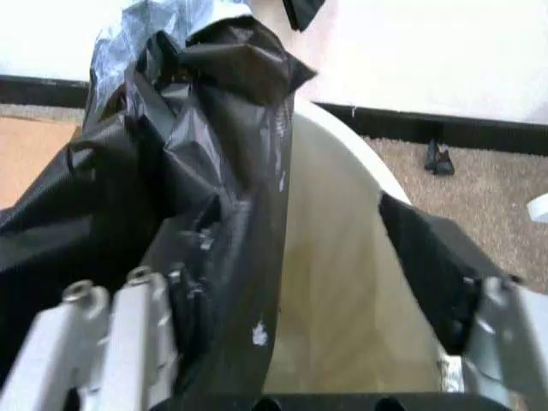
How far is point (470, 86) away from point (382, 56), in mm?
Straight line: 151 millimetres.
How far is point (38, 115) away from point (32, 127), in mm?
Straight line: 122 millimetres.
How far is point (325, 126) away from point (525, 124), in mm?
Straight line: 485 millimetres.
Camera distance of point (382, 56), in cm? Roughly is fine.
Roughly 43 centimetres.
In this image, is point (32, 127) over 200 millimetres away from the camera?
Yes.
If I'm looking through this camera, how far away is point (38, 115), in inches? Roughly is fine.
23 inches or so.
